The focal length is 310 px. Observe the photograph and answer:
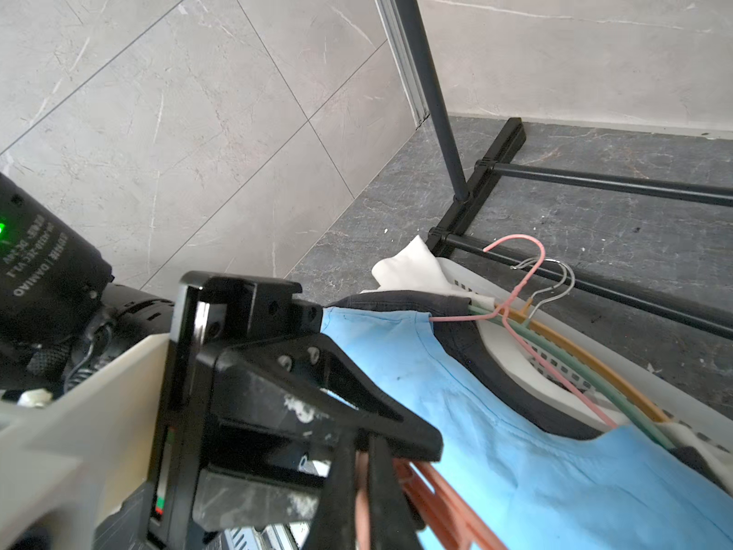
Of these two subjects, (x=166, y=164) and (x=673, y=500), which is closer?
(x=673, y=500)

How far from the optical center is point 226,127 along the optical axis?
575 millimetres

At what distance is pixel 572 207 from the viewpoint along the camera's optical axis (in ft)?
1.516

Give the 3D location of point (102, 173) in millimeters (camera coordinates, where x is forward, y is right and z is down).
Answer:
(494, -423, -153)

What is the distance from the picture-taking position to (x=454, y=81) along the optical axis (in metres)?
0.697

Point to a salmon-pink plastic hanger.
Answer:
[439,495]

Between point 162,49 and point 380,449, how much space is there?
634 mm

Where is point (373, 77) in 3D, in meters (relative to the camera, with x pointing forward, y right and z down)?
(0.717, 0.016, -0.430)

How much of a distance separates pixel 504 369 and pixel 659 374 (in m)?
0.174

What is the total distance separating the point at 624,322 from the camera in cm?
35.7

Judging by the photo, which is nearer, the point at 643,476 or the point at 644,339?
the point at 643,476

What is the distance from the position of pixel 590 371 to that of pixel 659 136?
1.408 ft

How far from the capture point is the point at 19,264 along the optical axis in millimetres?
117

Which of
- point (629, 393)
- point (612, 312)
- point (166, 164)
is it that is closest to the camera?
point (629, 393)

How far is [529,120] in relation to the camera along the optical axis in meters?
0.615

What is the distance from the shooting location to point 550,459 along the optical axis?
214mm

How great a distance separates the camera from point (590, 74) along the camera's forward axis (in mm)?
502

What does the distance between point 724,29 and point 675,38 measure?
4.4 cm
